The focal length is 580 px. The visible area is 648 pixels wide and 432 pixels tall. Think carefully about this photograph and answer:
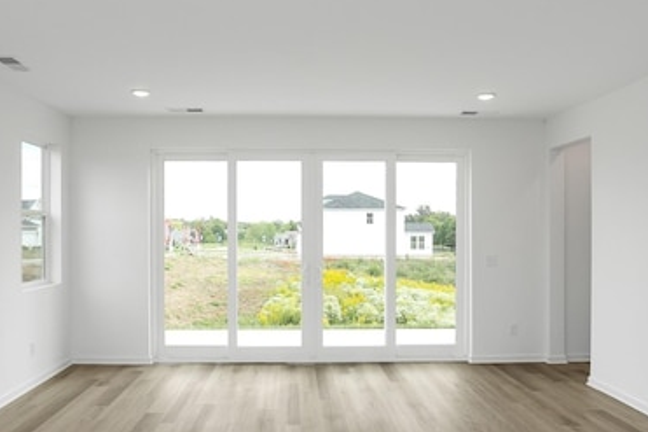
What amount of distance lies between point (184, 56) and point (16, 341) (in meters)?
2.80

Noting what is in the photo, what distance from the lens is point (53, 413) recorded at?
14.3 ft

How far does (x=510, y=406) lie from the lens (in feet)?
15.0

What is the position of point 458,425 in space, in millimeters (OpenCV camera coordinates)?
(954, 1491, 4130)

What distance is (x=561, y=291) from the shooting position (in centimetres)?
604

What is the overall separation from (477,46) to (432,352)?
139 inches

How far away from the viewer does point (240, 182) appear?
6.10 m

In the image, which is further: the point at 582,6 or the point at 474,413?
the point at 474,413

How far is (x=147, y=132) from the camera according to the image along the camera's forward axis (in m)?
5.97

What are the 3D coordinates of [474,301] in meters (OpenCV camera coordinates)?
(1.57, 0.90, 6.09)

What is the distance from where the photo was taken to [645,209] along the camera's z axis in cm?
450

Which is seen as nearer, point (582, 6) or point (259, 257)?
point (582, 6)

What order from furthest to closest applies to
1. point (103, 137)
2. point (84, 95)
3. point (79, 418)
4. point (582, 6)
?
point (103, 137) > point (84, 95) > point (79, 418) > point (582, 6)

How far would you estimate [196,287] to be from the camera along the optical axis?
6108 millimetres

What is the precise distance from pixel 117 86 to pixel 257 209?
1.96 meters

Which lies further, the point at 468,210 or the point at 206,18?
the point at 468,210

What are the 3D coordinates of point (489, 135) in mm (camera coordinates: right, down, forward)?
(1750, -846, 6172)

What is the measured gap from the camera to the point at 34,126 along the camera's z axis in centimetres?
514

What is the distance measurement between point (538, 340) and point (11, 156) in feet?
17.5

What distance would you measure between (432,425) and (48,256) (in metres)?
3.95

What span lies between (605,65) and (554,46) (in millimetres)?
700

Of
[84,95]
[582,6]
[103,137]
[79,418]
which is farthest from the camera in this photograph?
[103,137]

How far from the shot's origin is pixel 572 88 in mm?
4822
